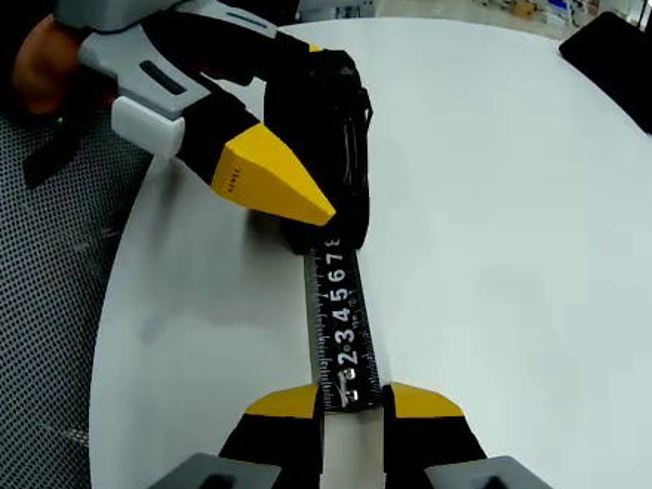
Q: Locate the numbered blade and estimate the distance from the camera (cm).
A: column 340, row 328, 13.6 cm
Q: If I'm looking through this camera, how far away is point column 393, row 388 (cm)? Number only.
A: 10.0
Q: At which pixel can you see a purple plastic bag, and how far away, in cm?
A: No purple plastic bag visible
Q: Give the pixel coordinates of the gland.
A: No gland in this image
